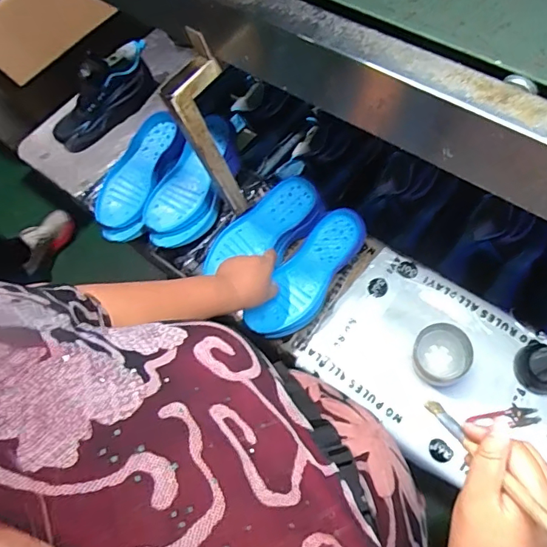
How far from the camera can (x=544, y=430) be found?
23.30 inches

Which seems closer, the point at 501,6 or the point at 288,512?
the point at 288,512

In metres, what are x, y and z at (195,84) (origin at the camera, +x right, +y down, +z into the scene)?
(-0.089, -0.231, 0.542)

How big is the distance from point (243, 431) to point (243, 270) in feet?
1.26

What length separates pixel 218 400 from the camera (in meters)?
0.28

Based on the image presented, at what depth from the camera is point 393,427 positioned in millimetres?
646

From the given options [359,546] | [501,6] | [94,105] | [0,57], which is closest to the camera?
[359,546]

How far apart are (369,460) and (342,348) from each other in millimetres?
318

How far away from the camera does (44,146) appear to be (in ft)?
3.31

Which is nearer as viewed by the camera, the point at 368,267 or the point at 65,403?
the point at 65,403

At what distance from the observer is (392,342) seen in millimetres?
687

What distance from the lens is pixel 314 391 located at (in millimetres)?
450

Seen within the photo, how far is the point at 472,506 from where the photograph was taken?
0.31 meters

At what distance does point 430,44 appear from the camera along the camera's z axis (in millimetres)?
364

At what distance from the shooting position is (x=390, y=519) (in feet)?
1.22

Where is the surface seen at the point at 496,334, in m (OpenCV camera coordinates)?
(0.346, 0.092, 0.649)

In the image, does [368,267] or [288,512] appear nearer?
[288,512]

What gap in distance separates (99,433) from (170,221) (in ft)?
2.05

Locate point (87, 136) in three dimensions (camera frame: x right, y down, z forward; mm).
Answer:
(-370, -290, 973)

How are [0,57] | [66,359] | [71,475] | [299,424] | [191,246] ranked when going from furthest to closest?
[0,57] > [191,246] > [299,424] > [66,359] > [71,475]

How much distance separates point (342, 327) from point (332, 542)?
18.64 inches

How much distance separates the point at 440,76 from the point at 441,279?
1.379 feet

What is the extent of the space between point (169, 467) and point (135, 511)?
2.3 cm
